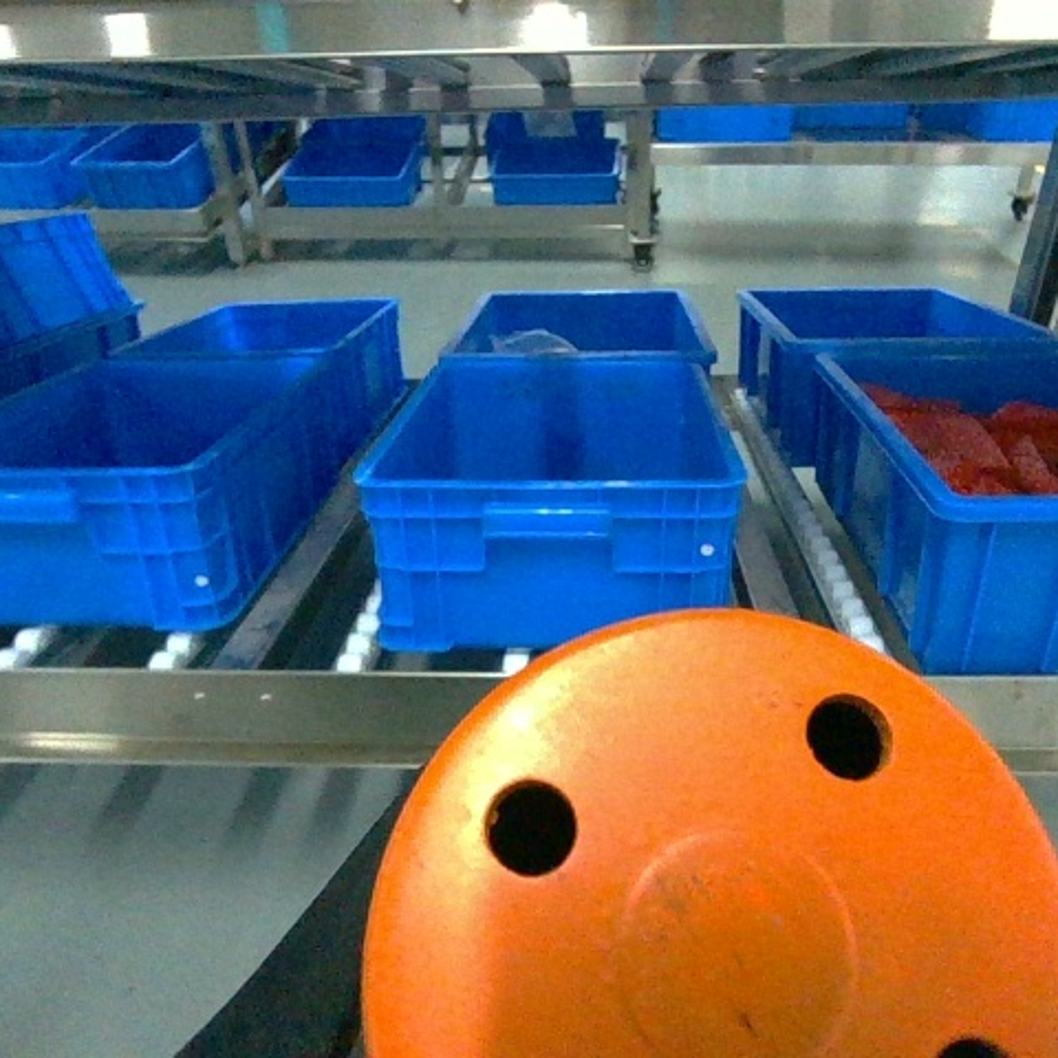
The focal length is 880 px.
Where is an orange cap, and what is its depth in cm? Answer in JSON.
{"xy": [728, 860], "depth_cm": 7.3}
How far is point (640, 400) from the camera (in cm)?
109.2
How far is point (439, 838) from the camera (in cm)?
7.7
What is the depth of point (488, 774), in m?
0.08
